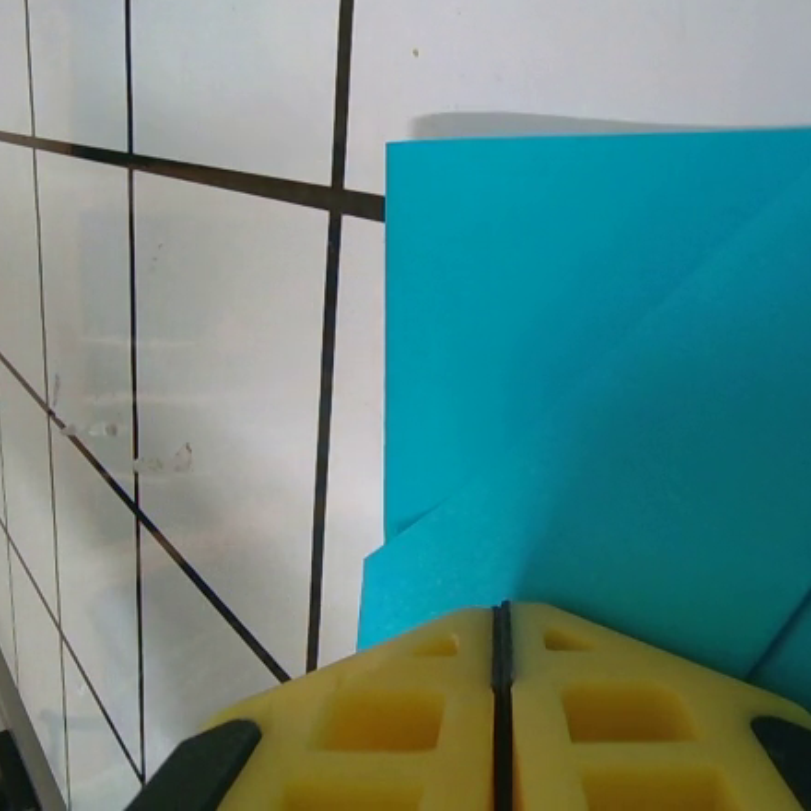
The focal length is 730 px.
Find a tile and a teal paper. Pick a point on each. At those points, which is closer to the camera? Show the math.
Tile: at (229, 262), depth ≈ 15.1 cm
Teal paper: at (677, 502), depth ≈ 7.6 cm
Comparison: 7.6 < 15.1
Closer: teal paper
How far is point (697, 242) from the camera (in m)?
0.071
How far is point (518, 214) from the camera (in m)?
0.087
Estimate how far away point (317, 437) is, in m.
0.132
